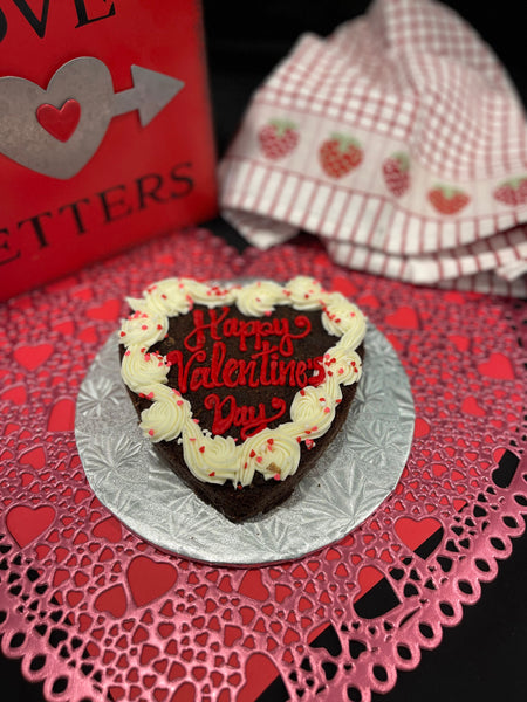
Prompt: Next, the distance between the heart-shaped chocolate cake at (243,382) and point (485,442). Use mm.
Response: 180 millimetres

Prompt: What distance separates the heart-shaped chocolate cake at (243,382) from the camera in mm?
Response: 508 millimetres

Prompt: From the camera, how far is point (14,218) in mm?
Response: 571 millimetres

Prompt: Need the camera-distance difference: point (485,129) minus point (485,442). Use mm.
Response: 173 millimetres

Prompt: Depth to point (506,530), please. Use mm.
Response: 507 millimetres

